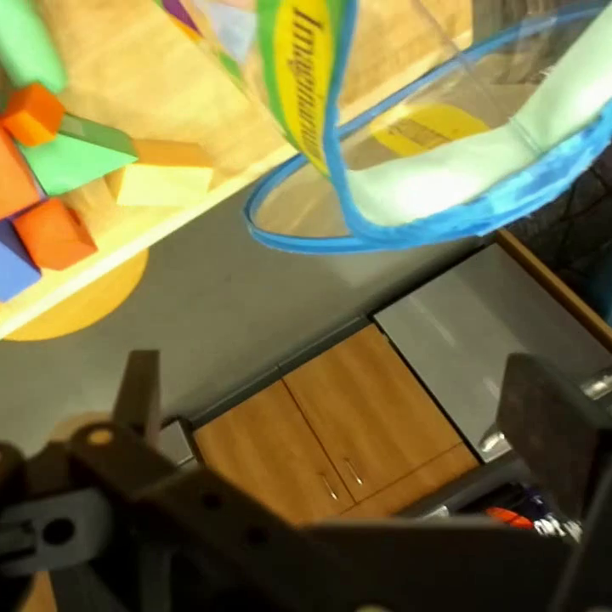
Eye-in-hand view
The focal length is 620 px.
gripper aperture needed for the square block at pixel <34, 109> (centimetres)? The square block at pixel <34, 109>: about 3.5 cm.
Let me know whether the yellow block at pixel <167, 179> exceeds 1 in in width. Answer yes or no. yes
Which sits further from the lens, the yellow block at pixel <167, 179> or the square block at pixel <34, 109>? Probably the yellow block.
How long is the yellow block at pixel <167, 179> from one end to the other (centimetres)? Somewhere around 8.0 cm.
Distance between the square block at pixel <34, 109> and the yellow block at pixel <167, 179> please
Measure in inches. 5.0 in
